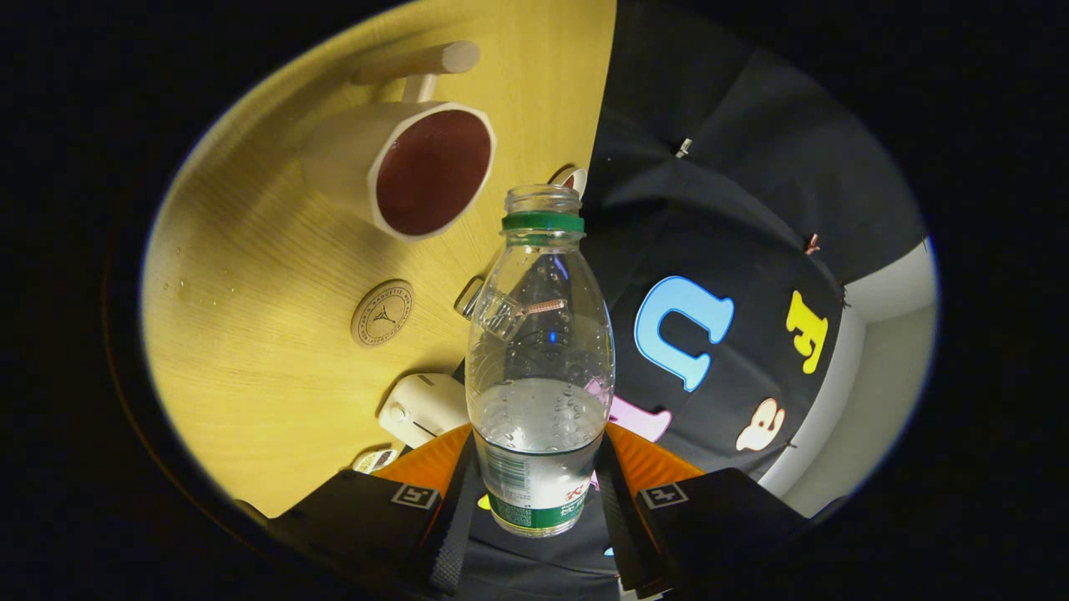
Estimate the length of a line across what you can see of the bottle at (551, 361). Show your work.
Physical size ≈ 5.6 cm
Endpoints: (465, 361), (614, 361)
Apparent size = 614 − 465 = 149 px
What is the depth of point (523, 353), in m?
0.089
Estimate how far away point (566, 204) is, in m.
0.092
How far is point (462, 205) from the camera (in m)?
0.134
